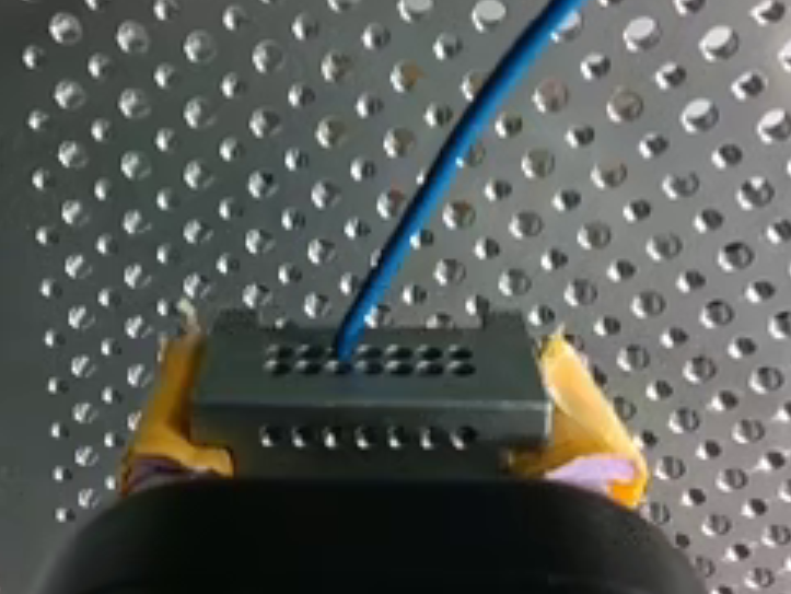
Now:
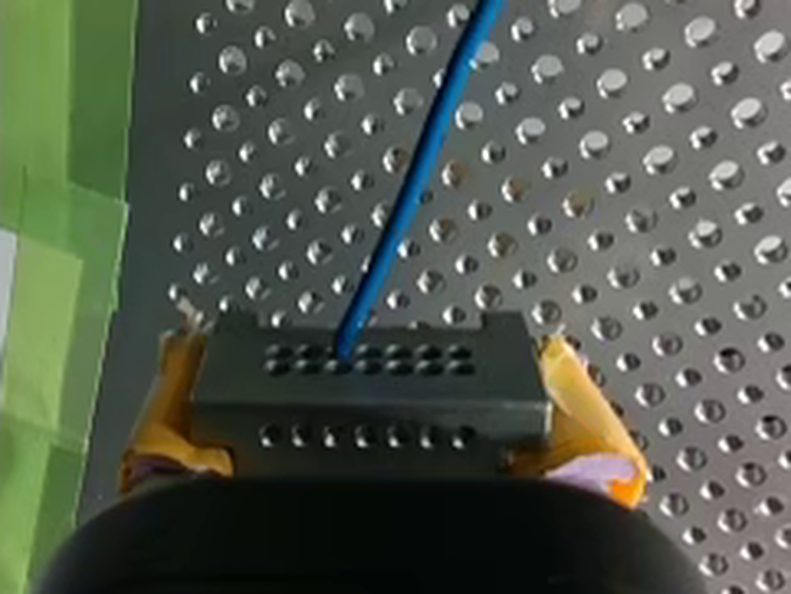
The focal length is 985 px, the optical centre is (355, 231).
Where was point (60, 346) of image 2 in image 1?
out of view
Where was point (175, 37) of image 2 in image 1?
out of view
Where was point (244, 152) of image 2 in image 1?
[94, 66]
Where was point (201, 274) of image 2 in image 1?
[71, 213]
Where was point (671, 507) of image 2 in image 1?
[620, 415]
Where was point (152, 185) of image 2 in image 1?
out of view
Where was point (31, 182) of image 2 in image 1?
out of view
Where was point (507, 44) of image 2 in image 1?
out of view
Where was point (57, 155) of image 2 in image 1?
out of view
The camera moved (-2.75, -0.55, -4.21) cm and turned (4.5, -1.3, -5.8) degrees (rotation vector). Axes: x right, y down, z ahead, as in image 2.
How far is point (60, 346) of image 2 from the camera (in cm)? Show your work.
Match in image 1: out of view, so can't triangulate
Estimated depth ≈ 38.4 cm
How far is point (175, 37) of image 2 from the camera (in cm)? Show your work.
Match in image 1: out of view, so can't triangulate
Estimated depth ≈ 32.7 cm
